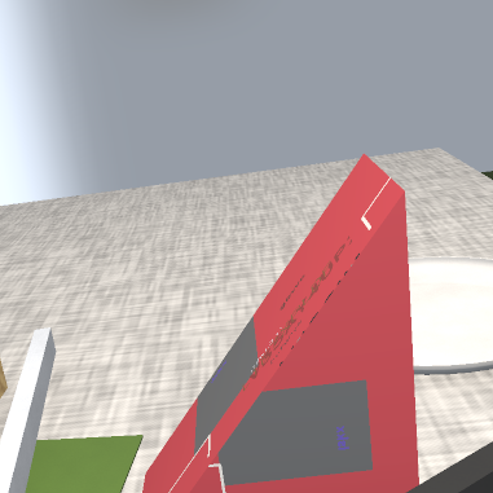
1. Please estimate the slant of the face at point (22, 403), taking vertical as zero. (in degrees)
89 deg
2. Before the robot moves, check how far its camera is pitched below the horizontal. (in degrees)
16 deg
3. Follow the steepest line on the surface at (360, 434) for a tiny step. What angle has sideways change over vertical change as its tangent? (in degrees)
0 deg
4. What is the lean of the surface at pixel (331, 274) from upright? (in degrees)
39 deg
